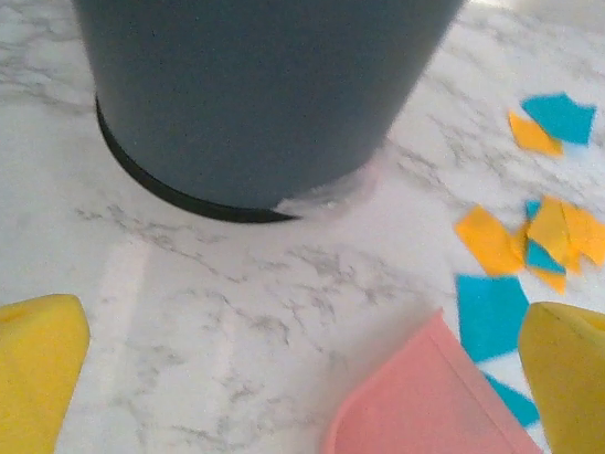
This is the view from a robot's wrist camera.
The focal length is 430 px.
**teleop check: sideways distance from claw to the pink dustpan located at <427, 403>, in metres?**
right: 0.076 metres

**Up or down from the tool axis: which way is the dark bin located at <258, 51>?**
up

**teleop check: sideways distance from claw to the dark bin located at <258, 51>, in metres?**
left: 0.019 metres

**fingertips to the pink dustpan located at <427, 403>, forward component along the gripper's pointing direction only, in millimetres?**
approx. 98 millimetres

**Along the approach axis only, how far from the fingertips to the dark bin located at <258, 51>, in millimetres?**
approx. 108 millimetres

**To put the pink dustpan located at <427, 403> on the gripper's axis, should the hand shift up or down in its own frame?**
down

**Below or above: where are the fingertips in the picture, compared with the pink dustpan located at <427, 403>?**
above

